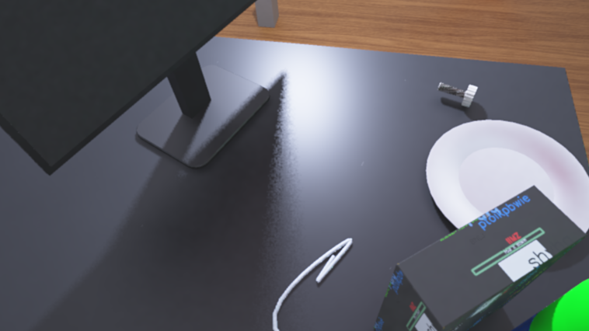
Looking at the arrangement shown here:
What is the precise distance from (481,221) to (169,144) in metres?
0.539

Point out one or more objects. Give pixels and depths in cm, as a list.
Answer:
- plate [504,170]: 66.8 cm
- bolt [460,93]: 74.6 cm
- monitor [104,51]: 53.9 cm
- box [472,273]: 35.6 cm

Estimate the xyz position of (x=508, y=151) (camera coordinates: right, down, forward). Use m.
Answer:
(0.361, -0.023, 0.689)

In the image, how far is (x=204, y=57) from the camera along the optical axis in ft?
2.890

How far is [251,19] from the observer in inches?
89.78

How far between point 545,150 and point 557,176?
50mm

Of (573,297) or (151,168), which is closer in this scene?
(573,297)

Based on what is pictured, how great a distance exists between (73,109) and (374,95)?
1.672 feet

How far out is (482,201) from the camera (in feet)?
2.096

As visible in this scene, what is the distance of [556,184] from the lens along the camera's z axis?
0.646 meters

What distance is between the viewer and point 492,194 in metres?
0.645

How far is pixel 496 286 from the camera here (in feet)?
1.143

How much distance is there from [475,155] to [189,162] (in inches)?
19.16

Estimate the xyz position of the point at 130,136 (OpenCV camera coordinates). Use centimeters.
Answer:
(-30.2, -5.4, 76.7)

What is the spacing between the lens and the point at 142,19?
566 millimetres

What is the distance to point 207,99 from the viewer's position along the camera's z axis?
30.70 inches

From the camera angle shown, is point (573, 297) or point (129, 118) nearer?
point (573, 297)
